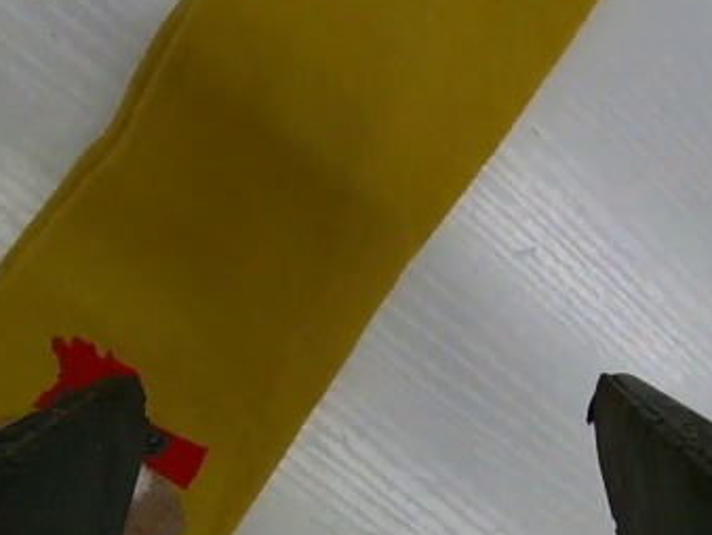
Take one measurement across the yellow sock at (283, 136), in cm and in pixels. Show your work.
True span ≈ 8.0 cm
Endpoints: (152, 46), (426, 235)
Span in pixels = √((426 − 152)² + (235 − 46)²) = 333 px
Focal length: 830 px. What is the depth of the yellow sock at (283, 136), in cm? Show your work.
Depth = focal length × true span ÷ span in pixels = 830 × 8.0 ÷ 333 = 19.9 cm
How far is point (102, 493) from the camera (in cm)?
13.1
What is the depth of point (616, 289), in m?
0.23
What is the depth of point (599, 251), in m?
0.23
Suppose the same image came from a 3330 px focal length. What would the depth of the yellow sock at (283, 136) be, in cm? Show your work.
Depth = focal length × true span ÷ span in pixels = 3330 × 8.0 ÷ 333 = 80.0 cm
